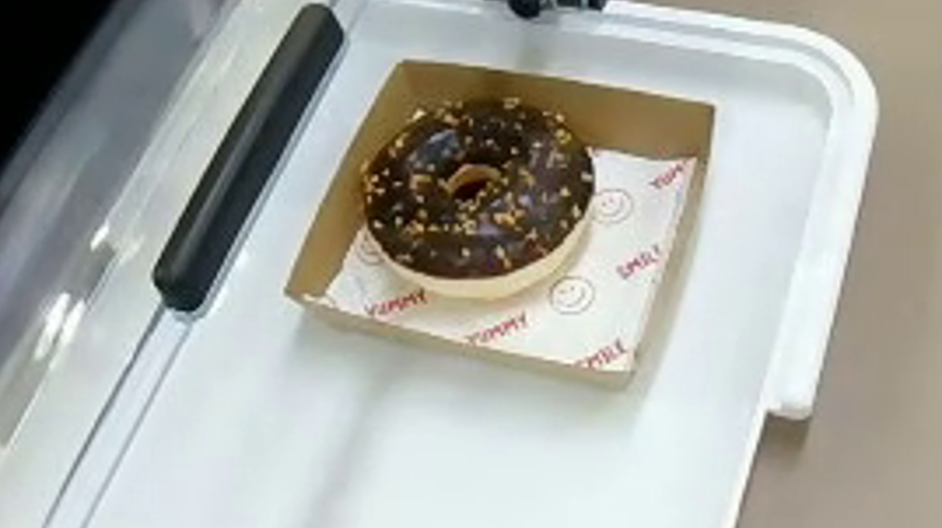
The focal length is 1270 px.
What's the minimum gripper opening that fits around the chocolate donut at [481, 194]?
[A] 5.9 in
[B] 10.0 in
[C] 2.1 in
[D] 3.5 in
D
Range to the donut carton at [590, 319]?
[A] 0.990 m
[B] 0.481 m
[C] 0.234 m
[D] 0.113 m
B
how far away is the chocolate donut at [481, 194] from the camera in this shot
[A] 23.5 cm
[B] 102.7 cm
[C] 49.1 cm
C
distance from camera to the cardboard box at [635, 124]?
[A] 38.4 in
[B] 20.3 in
B
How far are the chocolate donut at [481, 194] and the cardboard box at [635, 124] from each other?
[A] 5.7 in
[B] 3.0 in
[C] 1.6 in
B
